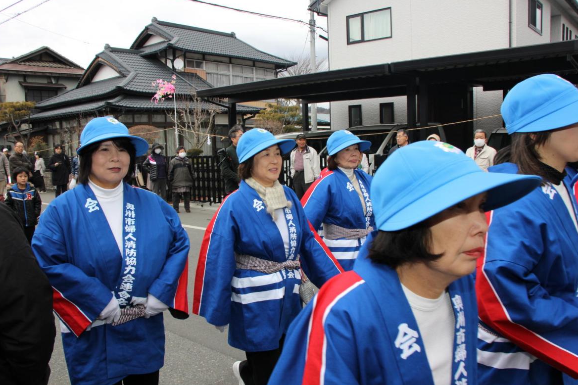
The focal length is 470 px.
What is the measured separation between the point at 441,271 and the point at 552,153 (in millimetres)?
949

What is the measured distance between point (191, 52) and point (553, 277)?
85.1 ft

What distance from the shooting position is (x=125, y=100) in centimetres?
2122

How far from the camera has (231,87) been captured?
1461cm

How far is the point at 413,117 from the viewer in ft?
39.3

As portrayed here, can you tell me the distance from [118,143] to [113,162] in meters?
0.13

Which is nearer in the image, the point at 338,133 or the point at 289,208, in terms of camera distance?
the point at 289,208

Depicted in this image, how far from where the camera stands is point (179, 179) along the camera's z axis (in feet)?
40.6

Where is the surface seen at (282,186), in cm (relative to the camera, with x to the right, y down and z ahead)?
(-4, -4, 331)

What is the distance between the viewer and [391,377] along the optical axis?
1.28 m

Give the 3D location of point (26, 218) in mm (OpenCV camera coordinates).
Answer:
(-4032, 407, 7258)

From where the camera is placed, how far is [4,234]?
174cm

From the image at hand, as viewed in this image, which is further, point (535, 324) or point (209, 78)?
point (209, 78)

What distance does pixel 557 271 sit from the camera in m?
1.80

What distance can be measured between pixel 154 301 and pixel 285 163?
1049 cm

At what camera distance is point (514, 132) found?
2034mm

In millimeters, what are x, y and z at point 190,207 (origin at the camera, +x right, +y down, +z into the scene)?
(-2794, 427, 13336)

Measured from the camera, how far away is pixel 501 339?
1865 millimetres

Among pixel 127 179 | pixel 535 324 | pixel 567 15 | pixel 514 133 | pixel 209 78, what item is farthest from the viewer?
pixel 209 78

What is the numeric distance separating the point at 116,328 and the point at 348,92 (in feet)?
47.8

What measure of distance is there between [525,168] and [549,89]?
13.1 inches

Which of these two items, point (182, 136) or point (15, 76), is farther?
point (15, 76)

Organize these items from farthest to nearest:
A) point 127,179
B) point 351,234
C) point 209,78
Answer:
point 209,78, point 351,234, point 127,179
